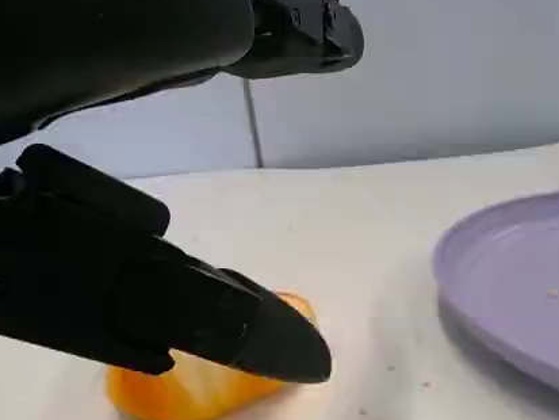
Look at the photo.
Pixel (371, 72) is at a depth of 53.7 centimetres.
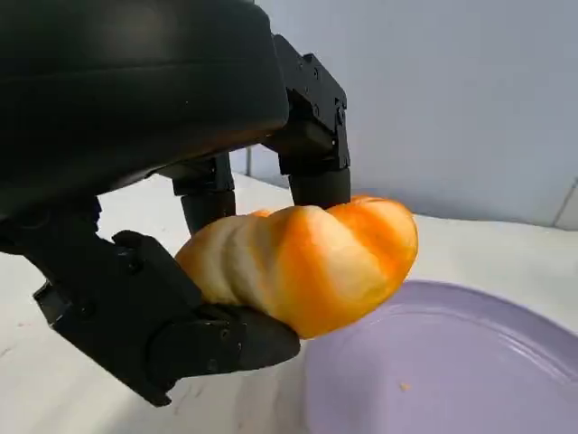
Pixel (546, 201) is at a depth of 42.8 centimetres.
